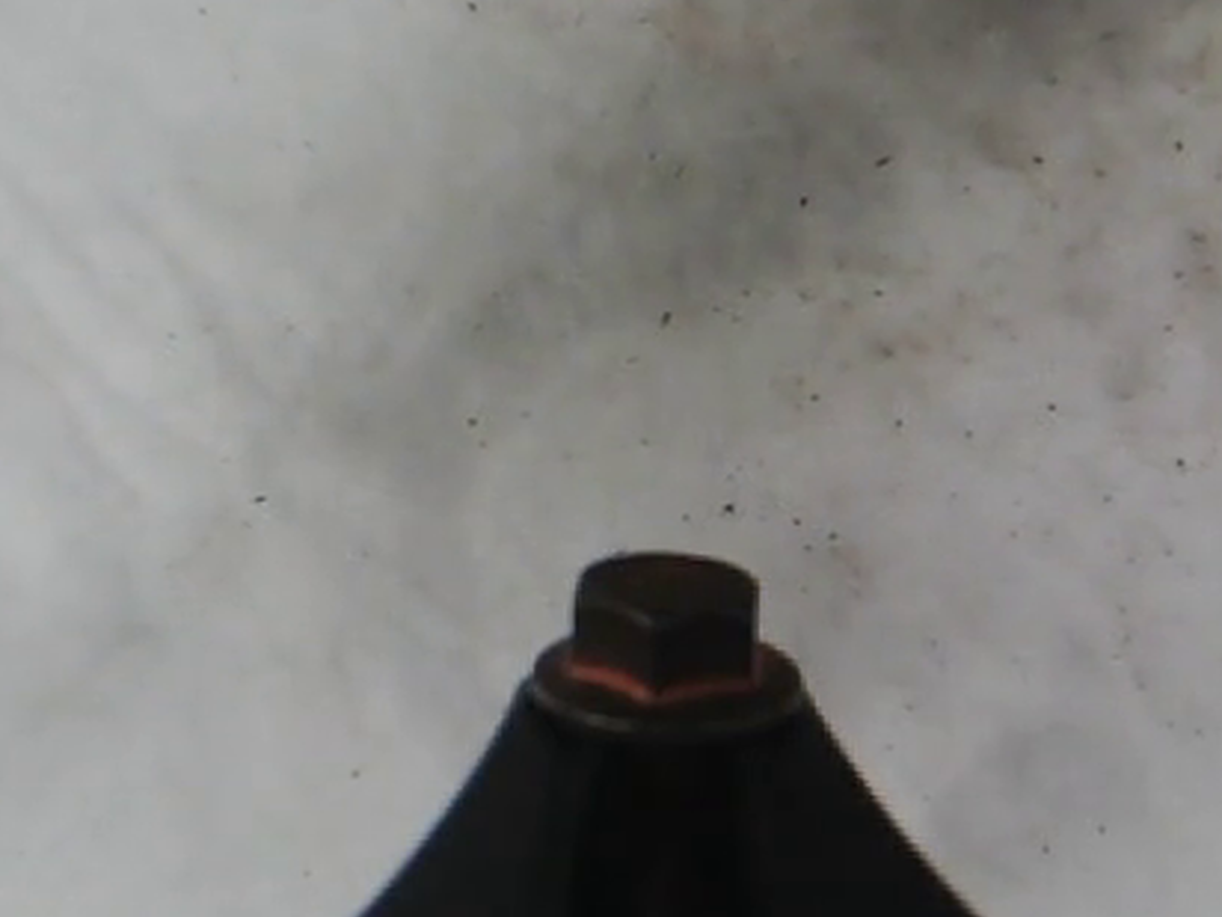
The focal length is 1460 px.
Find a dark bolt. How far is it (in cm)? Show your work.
Location: (662, 621)
Edge pixels: (573, 626), (754, 626)
Size in the image = 754 - 573 = 181 px
Physical size ≈ 1.3 cm
Depth = focal length · physical size / size in the image = 1460 · 1.3 / 181 = 10.5 cm
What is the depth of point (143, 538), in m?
0.198
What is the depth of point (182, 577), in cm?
19.8
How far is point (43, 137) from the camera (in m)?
0.199
